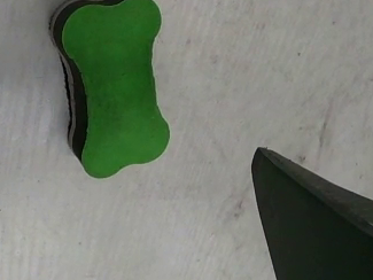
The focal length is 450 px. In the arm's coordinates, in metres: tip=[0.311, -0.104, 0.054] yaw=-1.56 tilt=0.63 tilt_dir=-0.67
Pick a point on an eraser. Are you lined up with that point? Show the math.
Eraser: at (113, 85)
Spot straight below the gripper: (89, 124)
Gap right in the image ≈ 0.009 m
Gap up in the image ≈ 0.015 m
Image right, in the arm's axes = (cos(yaw), sin(yaw)) = (cos(-1.56), sin(-1.56)) = (0.011, -1.000)
Image up, in the arm's axes = (-sin(yaw), cos(yaw)) = (1.000, 0.011)
Move = gap right × image right + gap up × image up = 0.009 × (0.011, -1.000) + 0.015 × (1.000, 0.011) = (0.015, -0.009) m
Target = tip + move = (0.311, -0.104) + (0.015, -0.009) = (0.326, -0.113) m
Length of the move = √(0.015² + (-0.009)²) = 0.017 m
Lined up (within 0.02 m)? 0.017 < 0.02, so yes
